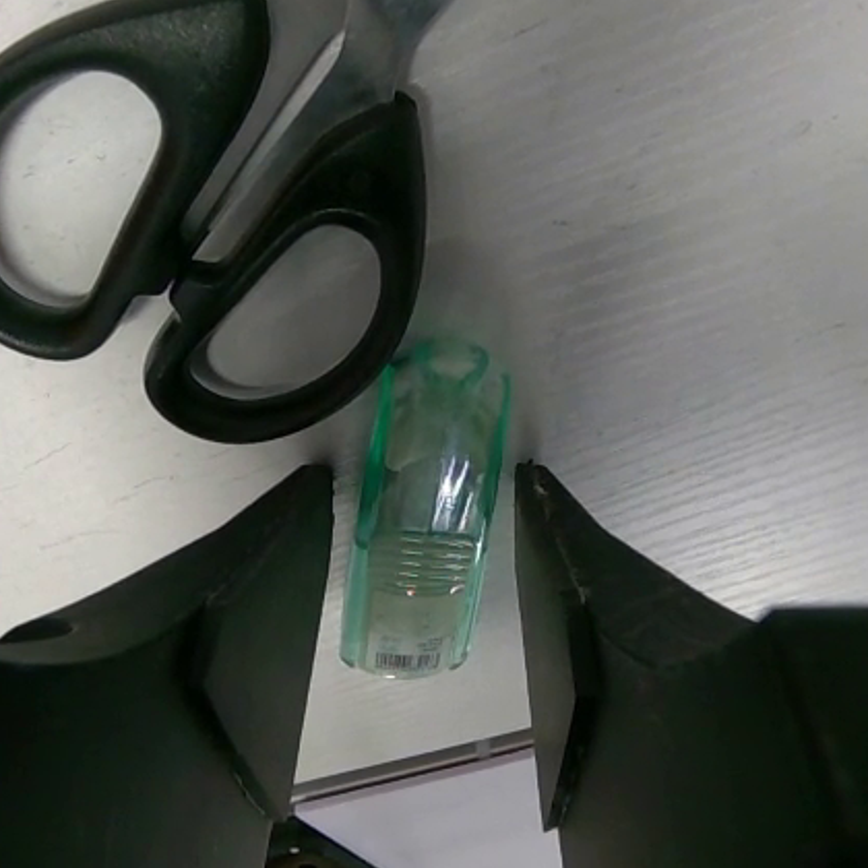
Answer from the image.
**What is the lateral distance, with direction, from the gripper tips to the scissors located at (x=280, y=151)? Give it in mm.**
Left by 16 millimetres.

**Compute the distance along the gripper's forward axis from the finger tips to the scissors located at (x=280, y=151). Give it in mm.**
Roughly 7 millimetres.

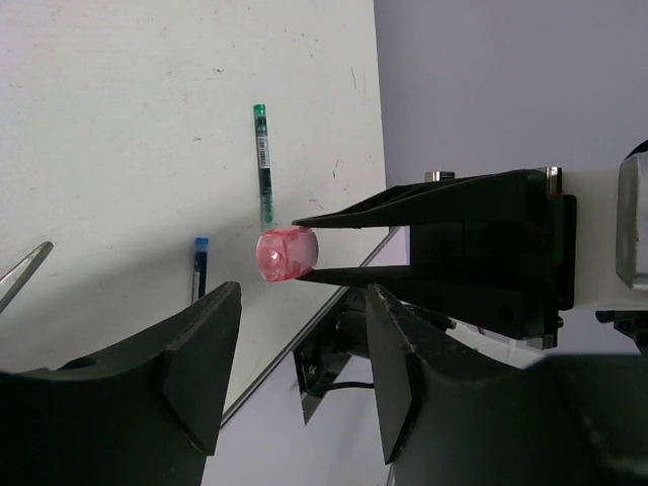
**What is the lateral distance, with direction, from the gripper tips to the marker located at (x=200, y=243)? Give it in mm.**
Left by 89 millimetres.

**Compute the distance along the gripper's forward axis from the finger tips to the marker located at (x=200, y=243). Give it in mm.**
Roughly 125 millimetres.

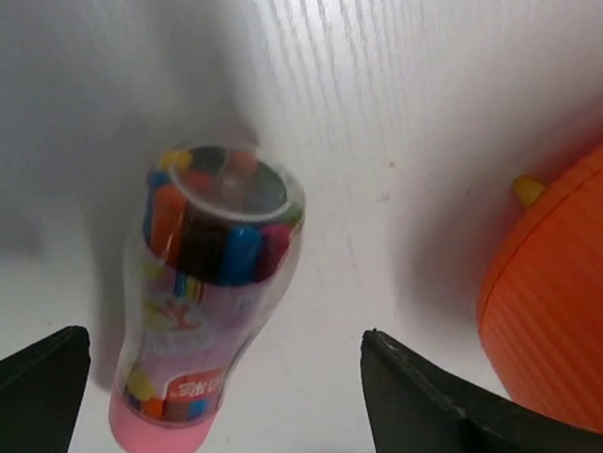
**What is the lateral distance, with direction, from the gripper tips to the yellow marker located at (x=527, y=188)? Give it in mm.**
Right by 108 millimetres.

**Compute the distance along the gripper's forward axis from the finger tips to the yellow marker located at (x=527, y=188). Give it in mm.**
Roughly 61 millimetres.

